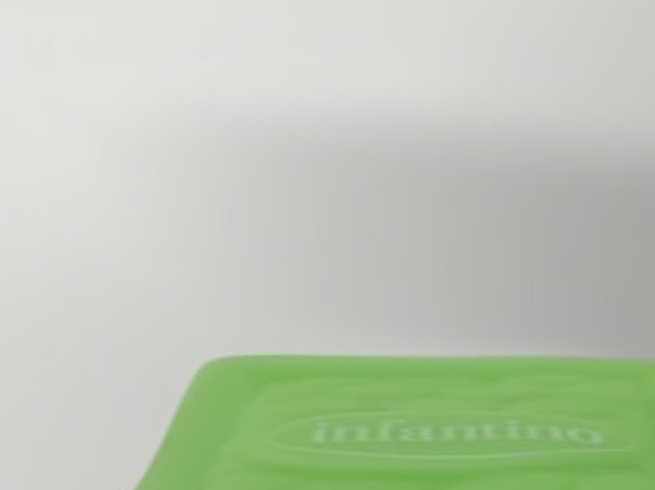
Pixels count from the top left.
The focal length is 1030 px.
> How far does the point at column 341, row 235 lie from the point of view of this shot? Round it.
23 centimeters
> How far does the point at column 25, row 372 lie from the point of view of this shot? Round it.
24 centimeters
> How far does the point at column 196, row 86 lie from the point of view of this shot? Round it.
22 centimeters
